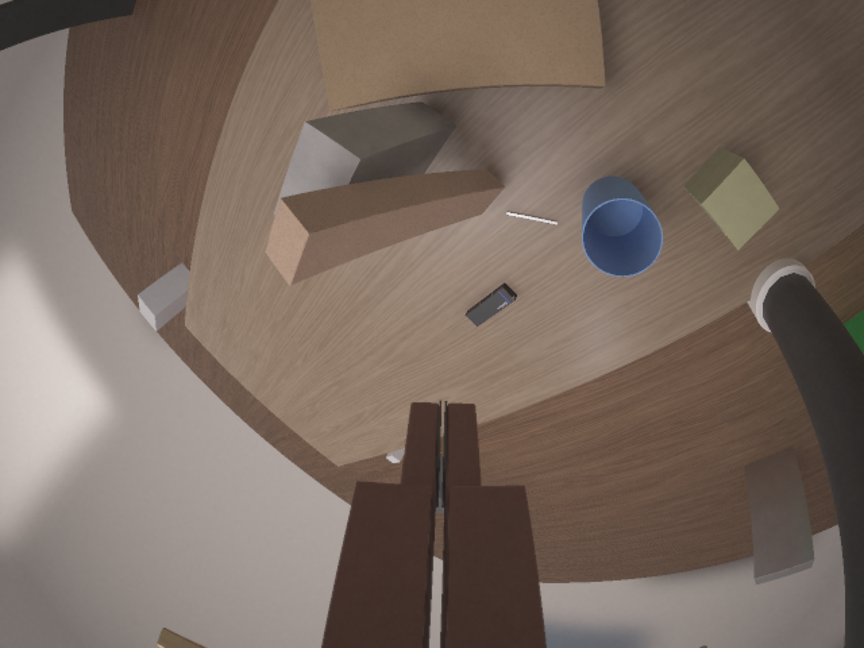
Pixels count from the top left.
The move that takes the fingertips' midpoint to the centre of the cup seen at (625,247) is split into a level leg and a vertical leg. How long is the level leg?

0.08 metres

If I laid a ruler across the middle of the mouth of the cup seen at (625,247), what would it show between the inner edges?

0.06 metres

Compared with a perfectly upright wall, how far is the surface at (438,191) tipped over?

0 degrees

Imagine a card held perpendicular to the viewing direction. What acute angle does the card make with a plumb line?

46 degrees

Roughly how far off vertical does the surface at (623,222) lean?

90 degrees

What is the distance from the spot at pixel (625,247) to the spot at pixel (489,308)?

0.18 metres

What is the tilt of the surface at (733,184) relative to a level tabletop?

1 degree

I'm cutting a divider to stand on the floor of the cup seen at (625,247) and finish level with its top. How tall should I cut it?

0.08 metres

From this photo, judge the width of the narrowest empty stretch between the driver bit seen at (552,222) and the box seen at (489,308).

0.08 metres

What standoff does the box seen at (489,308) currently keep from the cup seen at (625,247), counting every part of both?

0.12 metres

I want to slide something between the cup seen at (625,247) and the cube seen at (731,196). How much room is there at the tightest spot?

0.04 metres

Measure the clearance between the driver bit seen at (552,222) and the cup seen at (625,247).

0.03 metres

